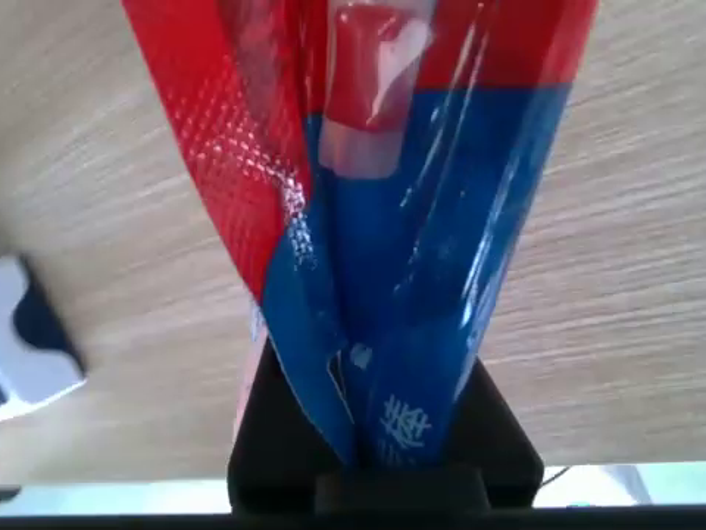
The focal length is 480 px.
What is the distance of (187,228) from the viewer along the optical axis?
282 mm

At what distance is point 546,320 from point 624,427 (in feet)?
0.197

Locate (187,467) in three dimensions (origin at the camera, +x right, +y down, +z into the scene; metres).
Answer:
(-0.123, 0.150, 0.347)

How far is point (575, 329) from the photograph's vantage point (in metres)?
0.221

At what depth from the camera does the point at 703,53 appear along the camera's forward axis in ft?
0.586

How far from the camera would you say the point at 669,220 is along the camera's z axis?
197mm

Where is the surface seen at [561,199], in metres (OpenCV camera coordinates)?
(0.085, -0.027, 0.207)

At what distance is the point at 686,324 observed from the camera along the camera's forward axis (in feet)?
0.678

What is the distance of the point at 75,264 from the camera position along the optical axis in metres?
0.328

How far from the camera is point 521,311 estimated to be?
22.7 cm

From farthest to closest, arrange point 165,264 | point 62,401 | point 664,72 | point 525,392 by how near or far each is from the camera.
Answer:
point 62,401, point 165,264, point 525,392, point 664,72

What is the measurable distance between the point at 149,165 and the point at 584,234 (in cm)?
23.3

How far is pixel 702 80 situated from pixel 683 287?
7.7 cm

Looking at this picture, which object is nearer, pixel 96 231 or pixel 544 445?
pixel 544 445

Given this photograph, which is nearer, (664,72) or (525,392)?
(664,72)

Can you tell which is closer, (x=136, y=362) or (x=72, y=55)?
(x=72, y=55)

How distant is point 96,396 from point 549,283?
0.338 m

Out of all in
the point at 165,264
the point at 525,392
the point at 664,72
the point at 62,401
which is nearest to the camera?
the point at 664,72

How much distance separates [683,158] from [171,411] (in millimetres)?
325

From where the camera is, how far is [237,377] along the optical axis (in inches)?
11.88

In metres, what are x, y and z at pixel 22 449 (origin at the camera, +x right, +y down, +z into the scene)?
(-0.318, 0.178, 0.432)

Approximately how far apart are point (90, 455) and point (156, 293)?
0.635ft

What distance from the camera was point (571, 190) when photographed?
0.205m
